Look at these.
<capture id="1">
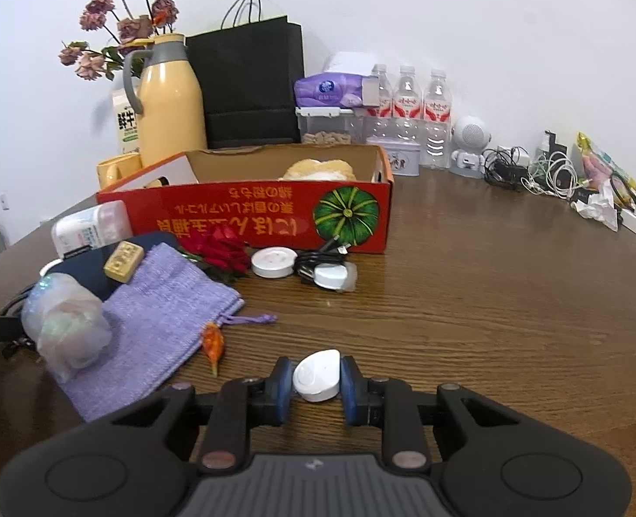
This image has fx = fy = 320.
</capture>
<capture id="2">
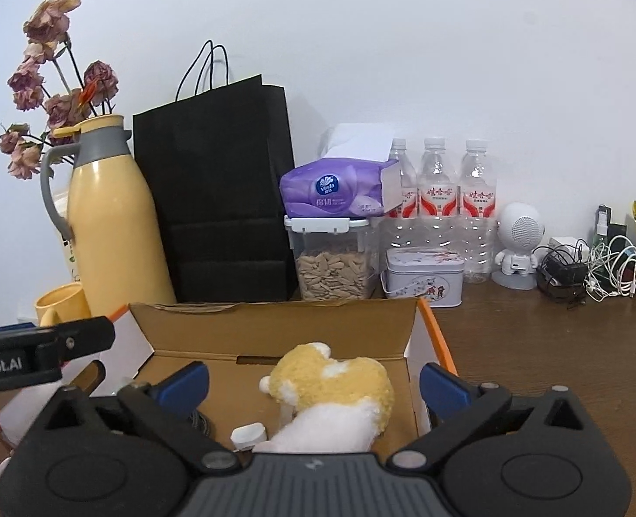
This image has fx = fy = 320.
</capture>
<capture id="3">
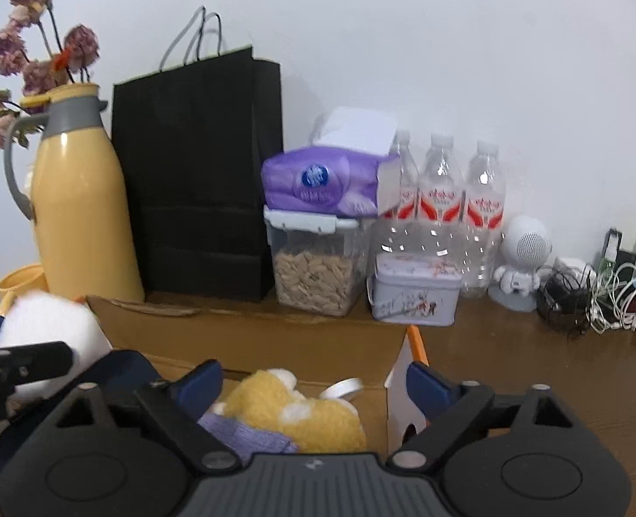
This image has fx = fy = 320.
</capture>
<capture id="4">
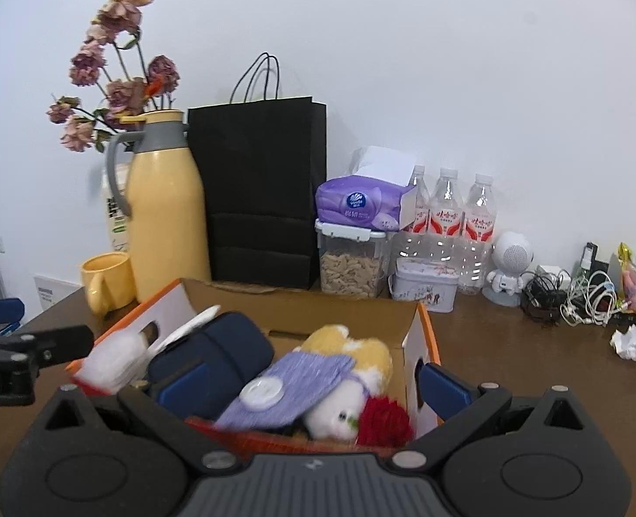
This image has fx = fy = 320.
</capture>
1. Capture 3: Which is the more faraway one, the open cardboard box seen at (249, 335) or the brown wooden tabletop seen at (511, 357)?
brown wooden tabletop
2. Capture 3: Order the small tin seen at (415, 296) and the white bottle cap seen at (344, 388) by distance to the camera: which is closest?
white bottle cap
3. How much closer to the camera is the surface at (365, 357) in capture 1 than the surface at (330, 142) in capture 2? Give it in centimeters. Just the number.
25.9
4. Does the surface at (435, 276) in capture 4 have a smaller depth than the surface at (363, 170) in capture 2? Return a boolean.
False
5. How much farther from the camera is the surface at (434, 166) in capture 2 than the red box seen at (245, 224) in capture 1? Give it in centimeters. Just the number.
16.2
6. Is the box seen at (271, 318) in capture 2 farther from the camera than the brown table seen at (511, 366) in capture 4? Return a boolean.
False
